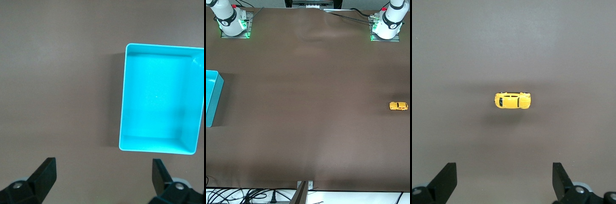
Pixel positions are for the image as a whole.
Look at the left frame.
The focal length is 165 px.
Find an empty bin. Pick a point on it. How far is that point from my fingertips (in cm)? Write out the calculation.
Where the fingertips would meet: pixel (105, 162), depth ≈ 16.4 cm
Empty bin: pixel (190, 102), depth ≈ 54.0 cm
Forward = object depth − fingertip depth = 54.0 − 16.4 = 37.6 cm
Right of the fingertips ≈ 25.6 cm
Down from the fingertips ≈ -6.0 cm
Total distance = √(forward² + right² + down²) = √(37.6² + 25.6² + (-6.0)²) = 45.9 cm
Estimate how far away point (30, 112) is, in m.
0.594
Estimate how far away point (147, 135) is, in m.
0.607
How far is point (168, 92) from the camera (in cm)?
57.5
